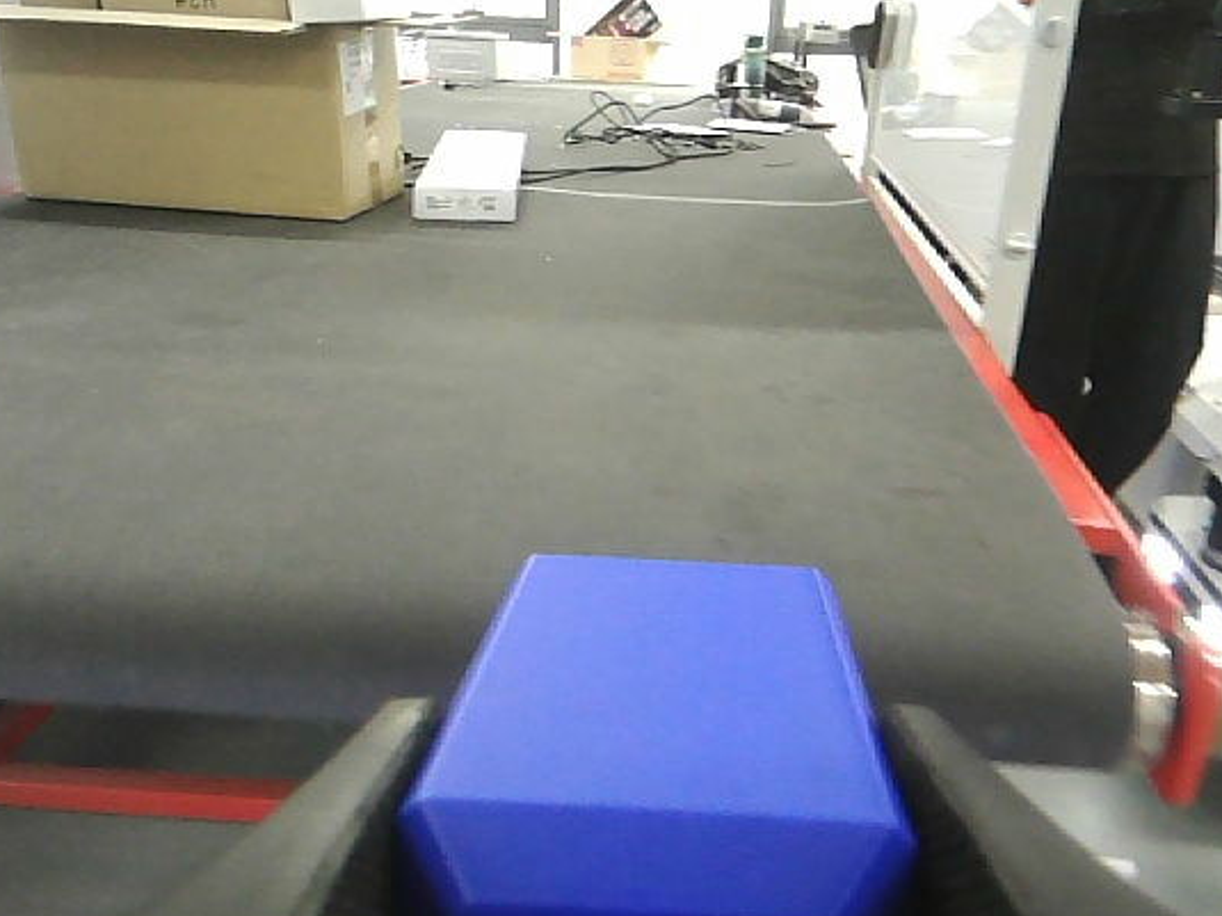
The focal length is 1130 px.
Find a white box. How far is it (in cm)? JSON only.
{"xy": [469, 181], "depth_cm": 160.4}
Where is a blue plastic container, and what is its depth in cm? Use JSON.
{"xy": [656, 832], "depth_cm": 9.1}
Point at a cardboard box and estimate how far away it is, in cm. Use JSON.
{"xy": [179, 113], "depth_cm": 148.3}
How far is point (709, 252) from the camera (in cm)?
146.7
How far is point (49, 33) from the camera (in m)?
1.452
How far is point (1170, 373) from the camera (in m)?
2.014
